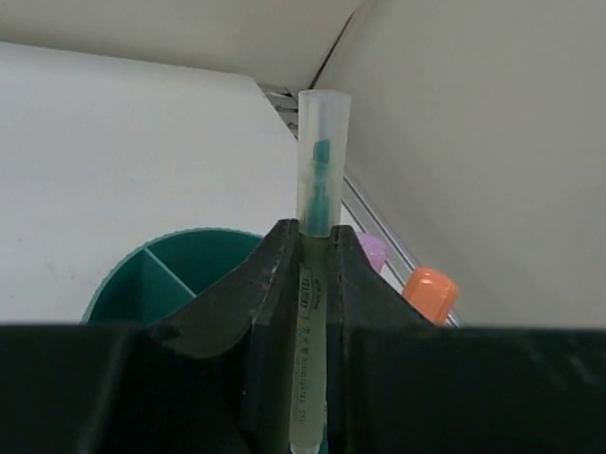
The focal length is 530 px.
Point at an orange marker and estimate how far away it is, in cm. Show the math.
Position in the image: (429, 290)
Edge pixels: (408, 283), (452, 305)
Size in pixels = √((452 − 408)² + (305 − 283)²) = 49 px
Physical size ≈ 2.2 cm
Distance from the camera = focal length × physical size / size in pixels = 530 × 2.2 / 49 = 23.8 cm
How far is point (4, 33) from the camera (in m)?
0.422
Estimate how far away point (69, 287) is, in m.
0.301
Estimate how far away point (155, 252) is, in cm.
23.8
